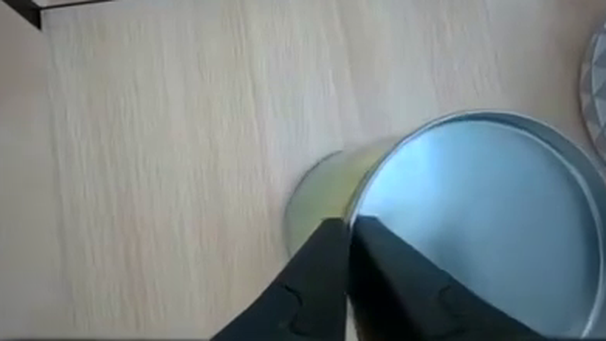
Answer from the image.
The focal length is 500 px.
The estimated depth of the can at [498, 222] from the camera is 12 centimeters.
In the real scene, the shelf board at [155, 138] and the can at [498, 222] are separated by 15 centimeters, point to point.
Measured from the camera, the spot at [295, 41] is 22 centimeters away.
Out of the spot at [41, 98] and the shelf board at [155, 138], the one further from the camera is the spot at [41, 98].
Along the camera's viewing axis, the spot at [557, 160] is 13 centimeters out.
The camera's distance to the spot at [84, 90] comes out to 22 centimeters.
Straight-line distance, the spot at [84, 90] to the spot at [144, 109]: 3 centimeters.
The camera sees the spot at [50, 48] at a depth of 22 centimeters.
